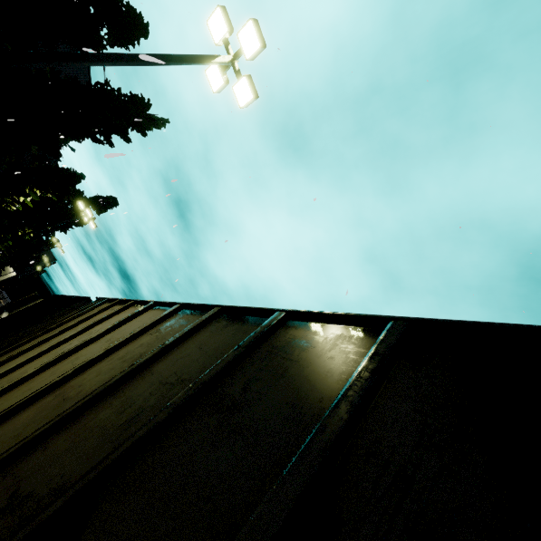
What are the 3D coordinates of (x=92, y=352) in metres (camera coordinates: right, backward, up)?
(-2.50, -4.20, -1.17)

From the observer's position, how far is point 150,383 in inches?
104

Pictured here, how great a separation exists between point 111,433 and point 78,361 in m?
2.44

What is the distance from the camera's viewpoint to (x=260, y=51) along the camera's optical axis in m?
7.67

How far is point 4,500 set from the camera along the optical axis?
6.43 feet

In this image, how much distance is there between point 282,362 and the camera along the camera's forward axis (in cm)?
215

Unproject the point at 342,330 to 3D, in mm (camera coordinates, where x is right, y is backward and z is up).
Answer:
(556, -2227, -463)

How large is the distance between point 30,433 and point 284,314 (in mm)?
2506

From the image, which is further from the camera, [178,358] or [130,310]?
[130,310]

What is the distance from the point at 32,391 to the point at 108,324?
180 cm

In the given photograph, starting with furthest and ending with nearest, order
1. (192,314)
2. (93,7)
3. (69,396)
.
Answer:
1. (93,7)
2. (192,314)
3. (69,396)

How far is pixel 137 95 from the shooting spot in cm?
1860

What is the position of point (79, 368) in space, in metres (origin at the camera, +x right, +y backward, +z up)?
(-2.30, -3.59, -1.18)

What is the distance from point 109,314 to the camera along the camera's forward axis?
589 cm

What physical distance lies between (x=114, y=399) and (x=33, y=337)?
5921 mm

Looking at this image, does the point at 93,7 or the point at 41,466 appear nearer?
the point at 41,466

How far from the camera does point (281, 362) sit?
2158 millimetres

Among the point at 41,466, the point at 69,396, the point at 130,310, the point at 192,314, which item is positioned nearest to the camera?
the point at 41,466

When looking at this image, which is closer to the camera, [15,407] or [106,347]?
[15,407]

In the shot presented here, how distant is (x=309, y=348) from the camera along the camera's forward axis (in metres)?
2.18

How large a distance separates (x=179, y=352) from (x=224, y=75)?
8.91 meters

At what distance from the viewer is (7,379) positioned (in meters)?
4.66

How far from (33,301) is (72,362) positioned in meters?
30.3
